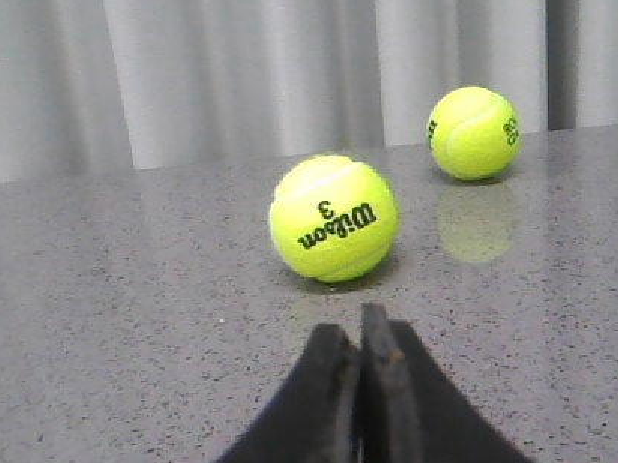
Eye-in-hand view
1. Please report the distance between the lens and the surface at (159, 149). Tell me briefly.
From the viewpoint of this photo, the surface at (159, 149) is 67.5 centimeters away.
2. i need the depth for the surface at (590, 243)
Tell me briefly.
Measured from the camera, the surface at (590, 243) is 40.6 centimeters away.
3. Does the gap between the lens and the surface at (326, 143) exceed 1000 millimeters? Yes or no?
no
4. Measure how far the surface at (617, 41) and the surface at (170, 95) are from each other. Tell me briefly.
The 3D distance between the surface at (617, 41) and the surface at (170, 95) comes to 39.8 centimeters.
